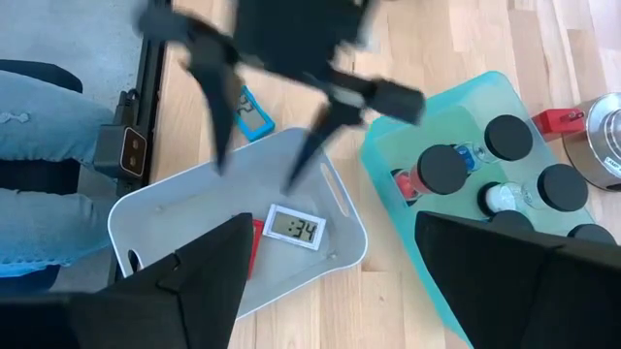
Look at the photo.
### State the lateral offset of the teal rectangle at <250, 111> with respect to the gripper tips.
7.9 centimetres to the left

### In the left-right direction, how far is the mint-green tray at <389, 145> from the fingers?
8.9 centimetres to the right

### The white handled tray at <146, 209> is how far from the camera?
About 31.0 centimetres

